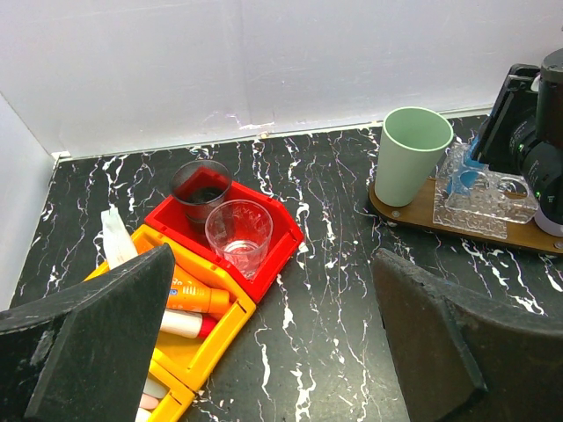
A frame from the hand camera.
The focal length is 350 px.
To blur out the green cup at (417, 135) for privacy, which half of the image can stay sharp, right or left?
left
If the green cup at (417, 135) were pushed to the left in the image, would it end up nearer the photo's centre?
yes
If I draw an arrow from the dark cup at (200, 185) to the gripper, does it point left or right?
right
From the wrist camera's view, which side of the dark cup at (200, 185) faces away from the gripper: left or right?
left
